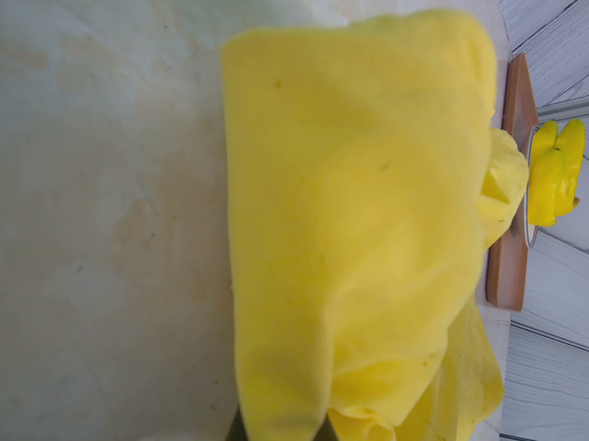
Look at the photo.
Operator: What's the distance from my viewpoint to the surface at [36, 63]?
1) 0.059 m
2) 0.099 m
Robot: 1) 0.059 m
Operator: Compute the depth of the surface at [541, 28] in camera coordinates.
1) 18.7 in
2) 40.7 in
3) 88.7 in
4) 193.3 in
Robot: 1) 18.7 in
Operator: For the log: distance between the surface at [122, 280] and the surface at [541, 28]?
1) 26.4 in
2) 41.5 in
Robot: 1) 26.4 in
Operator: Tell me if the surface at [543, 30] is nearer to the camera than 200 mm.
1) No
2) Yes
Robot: 1) No
